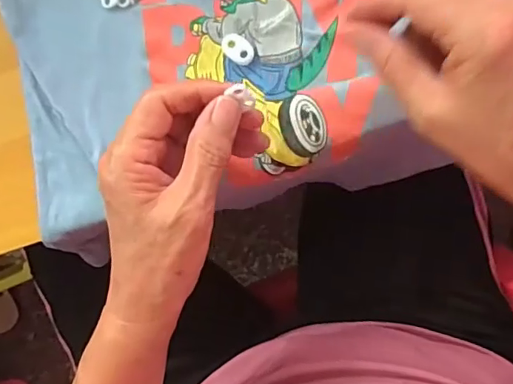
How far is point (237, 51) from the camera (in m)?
0.332
